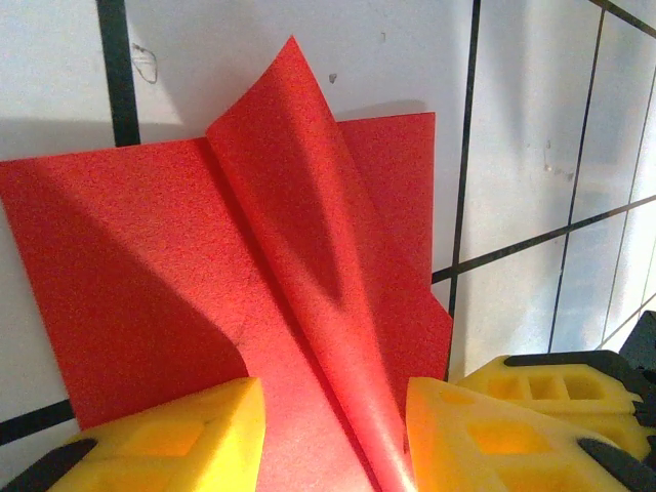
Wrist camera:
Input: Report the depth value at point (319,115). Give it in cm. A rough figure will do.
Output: 8 cm.
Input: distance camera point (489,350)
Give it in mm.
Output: 170 mm.
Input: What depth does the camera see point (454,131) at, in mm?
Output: 123 mm.
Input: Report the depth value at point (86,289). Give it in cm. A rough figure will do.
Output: 7 cm.
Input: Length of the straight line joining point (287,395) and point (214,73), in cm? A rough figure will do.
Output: 7 cm.
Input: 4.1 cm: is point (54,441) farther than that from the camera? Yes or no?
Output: Yes.
